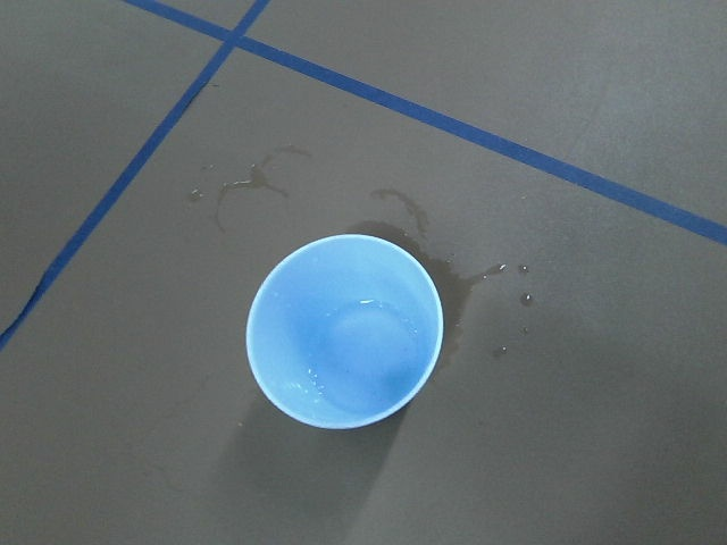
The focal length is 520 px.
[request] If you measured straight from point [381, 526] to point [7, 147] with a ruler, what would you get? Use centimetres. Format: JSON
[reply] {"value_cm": 35.0}
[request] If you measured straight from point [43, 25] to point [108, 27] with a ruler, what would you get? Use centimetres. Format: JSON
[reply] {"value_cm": 5.7}
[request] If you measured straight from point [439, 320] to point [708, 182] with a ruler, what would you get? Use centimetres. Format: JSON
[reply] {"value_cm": 19.3}
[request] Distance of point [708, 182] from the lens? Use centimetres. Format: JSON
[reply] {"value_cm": 28.5}
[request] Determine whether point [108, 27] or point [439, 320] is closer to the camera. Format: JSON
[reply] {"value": "point [439, 320]"}
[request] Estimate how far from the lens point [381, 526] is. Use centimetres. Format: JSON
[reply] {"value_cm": 25.4}
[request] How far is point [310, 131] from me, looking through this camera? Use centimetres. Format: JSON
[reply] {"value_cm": 33.2}
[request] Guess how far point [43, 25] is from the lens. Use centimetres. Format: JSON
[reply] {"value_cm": 39.8}
